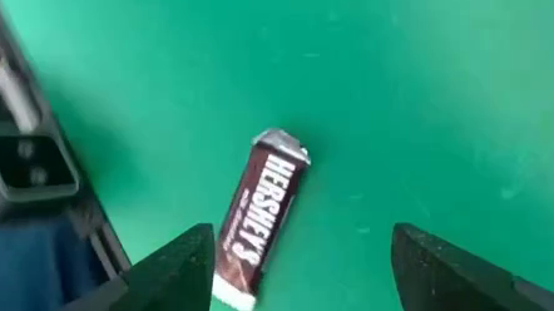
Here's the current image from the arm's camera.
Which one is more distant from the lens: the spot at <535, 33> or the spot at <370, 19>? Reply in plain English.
That would be the spot at <370, 19>.
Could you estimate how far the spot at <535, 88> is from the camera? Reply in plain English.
Around 15.3 centimeters.
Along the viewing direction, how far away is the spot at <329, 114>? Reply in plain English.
Estimated at 18.5 centimeters.
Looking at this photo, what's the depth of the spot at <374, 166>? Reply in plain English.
Estimated at 17.7 centimeters.
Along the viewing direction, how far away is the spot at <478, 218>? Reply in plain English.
About 16.1 centimeters from the camera.
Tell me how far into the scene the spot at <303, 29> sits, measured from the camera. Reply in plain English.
About 18.9 centimeters from the camera.
